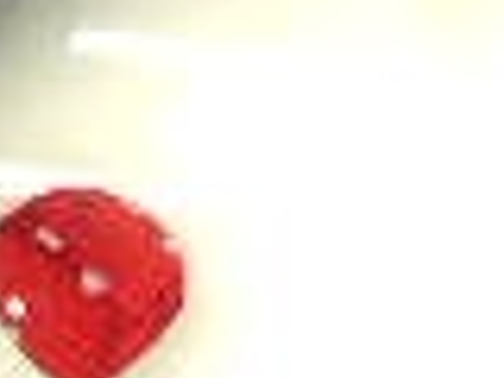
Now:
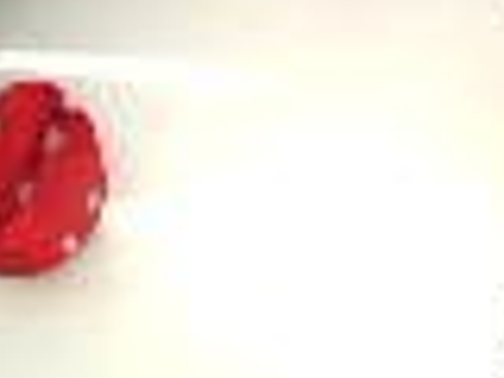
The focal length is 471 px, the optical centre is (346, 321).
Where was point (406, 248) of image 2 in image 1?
[473, 318]
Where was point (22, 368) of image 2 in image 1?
out of view
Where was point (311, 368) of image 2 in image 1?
out of view
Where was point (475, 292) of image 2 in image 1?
out of view
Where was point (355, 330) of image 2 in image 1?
out of view
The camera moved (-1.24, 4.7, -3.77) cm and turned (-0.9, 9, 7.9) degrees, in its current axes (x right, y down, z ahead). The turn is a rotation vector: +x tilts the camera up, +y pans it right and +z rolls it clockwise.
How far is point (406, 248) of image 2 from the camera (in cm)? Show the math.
Same point in image 1: (473, 318)
Lens distortion: small
With the camera's turn undone = (473, 318) rotated by (0.9, -9, -7.9) degrees = (394, 299)
Parallax in y = 299 − 248 = 51 px
Pixels from centre = 299 − 321 = -22 px
Depth = (focal length × move down − pixels from centre × move ahead) / parallax = (471 × 4.7 − (-22) × (-3.77)) / 51 = (2213.7 − 82.94) / 51 = 2130.76 / 51 = 41.8 cm
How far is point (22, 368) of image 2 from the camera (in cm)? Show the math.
Same point in image 1: out of view, so can't triangulate
Depth ≈ 27.1 cm
